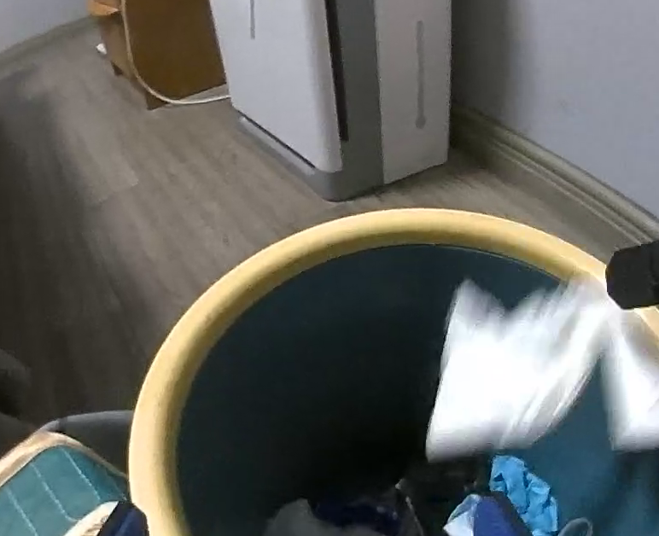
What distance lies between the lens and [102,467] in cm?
23.4

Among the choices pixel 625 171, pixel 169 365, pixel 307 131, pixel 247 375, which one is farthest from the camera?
pixel 307 131

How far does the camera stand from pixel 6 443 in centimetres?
40.4

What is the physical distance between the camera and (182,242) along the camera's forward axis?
75.8 centimetres

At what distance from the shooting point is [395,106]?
751mm

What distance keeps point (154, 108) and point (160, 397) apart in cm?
115.0

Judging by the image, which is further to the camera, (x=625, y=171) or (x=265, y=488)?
(x=625, y=171)

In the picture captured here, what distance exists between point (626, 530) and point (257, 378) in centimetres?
21.9

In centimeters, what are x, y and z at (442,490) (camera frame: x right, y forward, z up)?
(7.9, 33.1, -15.0)

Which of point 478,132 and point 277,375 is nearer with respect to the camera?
point 277,375

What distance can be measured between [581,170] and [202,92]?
2.978 feet

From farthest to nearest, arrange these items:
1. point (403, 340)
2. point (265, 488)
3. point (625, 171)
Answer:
point (625, 171) > point (403, 340) > point (265, 488)

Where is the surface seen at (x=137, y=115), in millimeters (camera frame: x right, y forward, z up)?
(-460, 1194, 389)

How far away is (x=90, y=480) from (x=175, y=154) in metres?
0.86

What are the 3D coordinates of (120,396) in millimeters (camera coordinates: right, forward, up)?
(-238, 551, -139)

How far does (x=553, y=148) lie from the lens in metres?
0.73

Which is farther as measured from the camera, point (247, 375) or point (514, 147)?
point (514, 147)

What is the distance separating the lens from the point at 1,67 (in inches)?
83.81

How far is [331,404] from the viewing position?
1.086ft

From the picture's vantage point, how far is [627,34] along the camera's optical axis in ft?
1.74

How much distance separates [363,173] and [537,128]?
0.28m

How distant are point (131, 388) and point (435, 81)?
0.61 m

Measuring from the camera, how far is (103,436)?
28.5cm
